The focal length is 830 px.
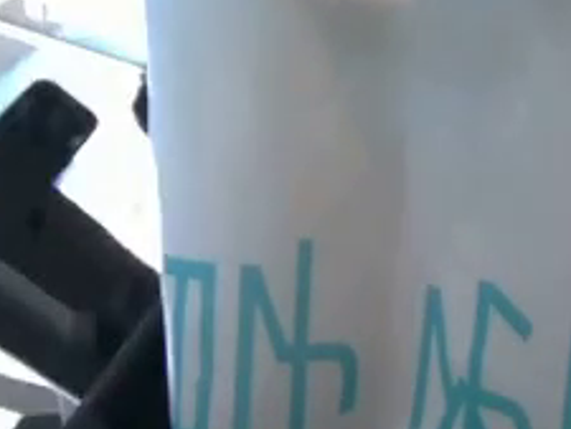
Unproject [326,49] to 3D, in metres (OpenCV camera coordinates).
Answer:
(0.003, -0.013, 0.065)

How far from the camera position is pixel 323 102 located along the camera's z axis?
66mm

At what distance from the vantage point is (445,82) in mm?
62

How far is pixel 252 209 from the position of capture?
0.228ft

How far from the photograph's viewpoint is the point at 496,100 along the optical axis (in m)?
0.06

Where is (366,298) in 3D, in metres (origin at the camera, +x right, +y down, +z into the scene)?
(0.007, 0.007, 0.069)

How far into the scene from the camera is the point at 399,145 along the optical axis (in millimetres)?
65

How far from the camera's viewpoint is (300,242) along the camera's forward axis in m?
0.07

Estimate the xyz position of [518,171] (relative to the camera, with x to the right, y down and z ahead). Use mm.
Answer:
(18, -3, 62)

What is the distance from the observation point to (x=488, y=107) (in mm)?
62

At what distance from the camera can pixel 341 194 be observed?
67mm

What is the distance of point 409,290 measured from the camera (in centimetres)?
6.8
